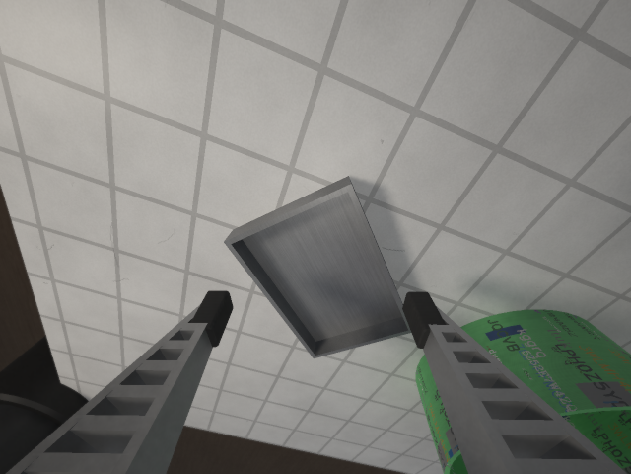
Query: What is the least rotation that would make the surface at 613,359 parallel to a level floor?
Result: 89°.
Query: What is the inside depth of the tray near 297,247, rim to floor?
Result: 1.1 centimeters.
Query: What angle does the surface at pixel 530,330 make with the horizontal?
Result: 88°.
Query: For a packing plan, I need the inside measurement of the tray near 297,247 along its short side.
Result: 6.3 centimeters.
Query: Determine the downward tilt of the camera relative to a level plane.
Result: 61°.
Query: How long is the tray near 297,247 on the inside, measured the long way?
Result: 9.5 centimeters.
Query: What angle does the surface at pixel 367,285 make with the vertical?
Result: 90°.
